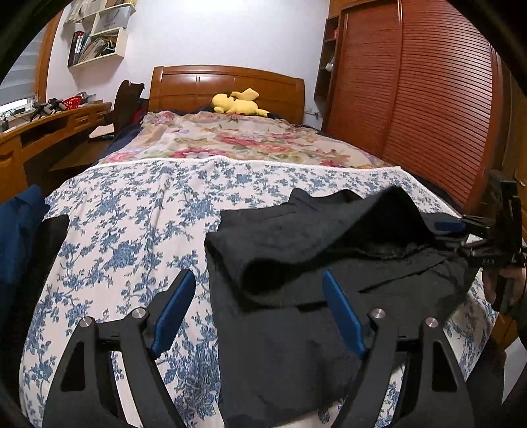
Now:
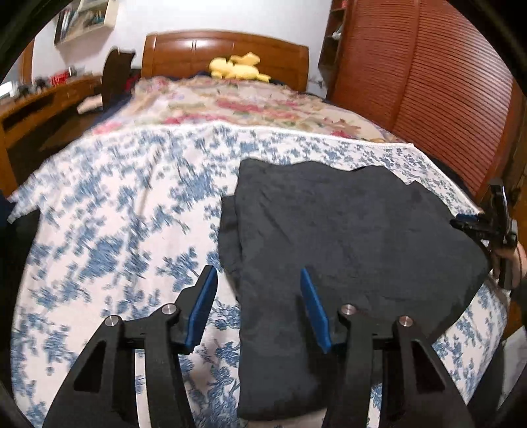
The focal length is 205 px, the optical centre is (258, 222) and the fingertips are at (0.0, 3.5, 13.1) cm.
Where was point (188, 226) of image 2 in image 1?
[192, 235]
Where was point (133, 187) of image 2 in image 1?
[148, 207]
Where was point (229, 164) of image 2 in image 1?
[226, 192]
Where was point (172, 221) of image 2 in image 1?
[179, 232]
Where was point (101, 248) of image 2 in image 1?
[122, 248]
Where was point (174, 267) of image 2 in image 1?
[180, 262]
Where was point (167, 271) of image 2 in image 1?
[175, 264]
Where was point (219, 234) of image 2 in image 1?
[214, 240]
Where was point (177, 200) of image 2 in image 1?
[184, 218]
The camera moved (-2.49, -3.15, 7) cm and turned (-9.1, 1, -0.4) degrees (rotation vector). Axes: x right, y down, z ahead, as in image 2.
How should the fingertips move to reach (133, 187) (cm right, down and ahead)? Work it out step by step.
Match in image 1: (148, 207)
Lens distortion: too large to triangulate
Estimated depth ≈ 25.7 cm
Right of the camera ≈ -18.4 cm
Down from the camera ≈ -5.0 cm
Offset = (right, down, depth) − fingertips = (-18.4, -5.0, 25.7) − (0.0, 3.5, 13.1) = (-18.4, -8.5, 12.6) cm
Between the fingers? no
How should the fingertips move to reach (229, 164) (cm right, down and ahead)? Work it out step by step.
Match in image 1: (226, 192)
Lens distortion: small
Without the rotation = (226, 192) rotated by (9.1, -1, 0.4) degrees = (221, 157)
Shift in x = 221 − 229 = -8 px, too small to triangulate
Estimated depth ≈ 35.1 cm
Right of the camera ≈ -5.1 cm
Down from the camera ≈ -10.2 cm
Offset = (right, down, depth) − fingertips = (-5.1, -10.2, 35.1) − (0.0, 3.5, 13.1) = (-5.1, -13.7, 22.0) cm
Between the fingers? no
